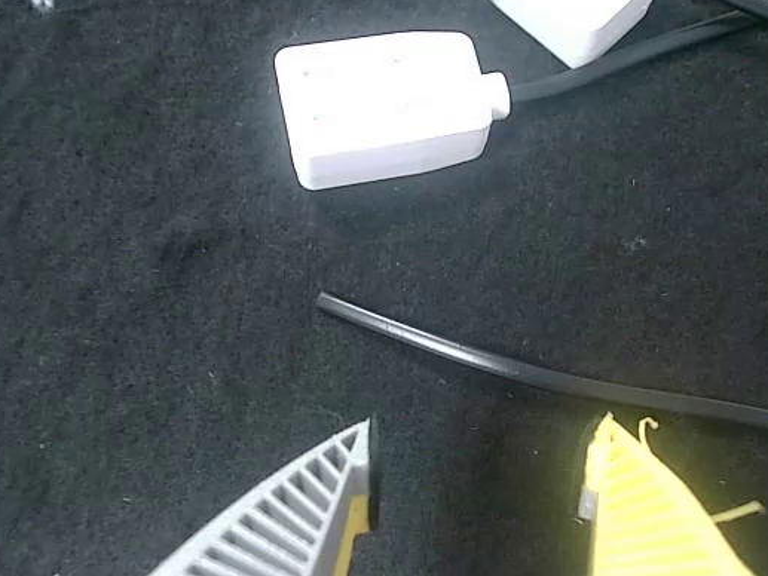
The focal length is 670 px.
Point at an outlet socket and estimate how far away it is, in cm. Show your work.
Position in the image: (386, 109)
Edge pixels: (286, 121), (507, 87)
Size in the image = sqrt((507 - 286)^2 + (121 - 87)^2) = 224 px
True size: about 5.5 cm
Depth = focal length * true size / size in the image = 670 * 5.5 / 224 = 16.5 cm
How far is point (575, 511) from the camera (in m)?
0.15
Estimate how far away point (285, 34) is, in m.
0.18
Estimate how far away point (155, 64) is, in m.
0.18
